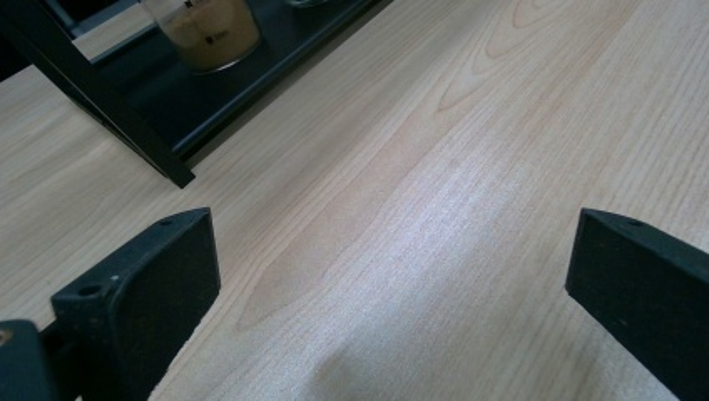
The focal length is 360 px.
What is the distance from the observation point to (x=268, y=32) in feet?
0.545

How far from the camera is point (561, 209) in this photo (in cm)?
7.7

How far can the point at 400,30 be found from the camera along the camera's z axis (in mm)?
151

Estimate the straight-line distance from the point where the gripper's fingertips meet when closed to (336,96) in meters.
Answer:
0.051

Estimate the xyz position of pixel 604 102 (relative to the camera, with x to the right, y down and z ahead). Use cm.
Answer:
(6.5, -2.5, 9.3)

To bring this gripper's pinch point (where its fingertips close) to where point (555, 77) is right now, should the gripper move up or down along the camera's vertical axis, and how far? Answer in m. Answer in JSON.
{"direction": "up", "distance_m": 0.043}

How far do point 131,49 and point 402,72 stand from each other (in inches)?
6.74

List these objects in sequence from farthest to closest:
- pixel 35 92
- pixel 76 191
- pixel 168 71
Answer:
pixel 35 92 → pixel 168 71 → pixel 76 191

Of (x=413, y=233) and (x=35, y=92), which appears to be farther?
(x=35, y=92)

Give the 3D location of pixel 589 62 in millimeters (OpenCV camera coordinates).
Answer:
(68, -40, 104)

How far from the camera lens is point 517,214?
7.9cm

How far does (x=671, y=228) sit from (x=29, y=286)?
0.165 metres

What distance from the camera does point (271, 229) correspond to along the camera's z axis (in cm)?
9.6

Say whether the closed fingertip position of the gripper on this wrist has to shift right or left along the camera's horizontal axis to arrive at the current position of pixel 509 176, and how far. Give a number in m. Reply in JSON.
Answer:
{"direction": "right", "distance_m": 0.027}

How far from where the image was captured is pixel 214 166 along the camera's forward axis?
12.3cm

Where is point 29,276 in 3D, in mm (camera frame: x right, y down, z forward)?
(-101, 24, 113)

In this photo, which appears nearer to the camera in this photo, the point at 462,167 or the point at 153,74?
the point at 462,167

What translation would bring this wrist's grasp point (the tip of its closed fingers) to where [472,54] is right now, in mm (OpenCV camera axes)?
(31, -58, 11)

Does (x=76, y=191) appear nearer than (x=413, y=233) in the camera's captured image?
No

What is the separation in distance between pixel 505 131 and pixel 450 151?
0.015m

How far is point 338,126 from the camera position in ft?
0.387

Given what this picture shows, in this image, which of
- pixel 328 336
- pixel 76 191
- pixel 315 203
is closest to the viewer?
pixel 328 336

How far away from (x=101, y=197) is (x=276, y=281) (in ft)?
0.291

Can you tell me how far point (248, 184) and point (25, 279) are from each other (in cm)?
7.5

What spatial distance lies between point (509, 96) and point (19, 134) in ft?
0.805

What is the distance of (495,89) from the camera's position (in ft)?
0.356

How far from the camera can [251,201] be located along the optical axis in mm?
106
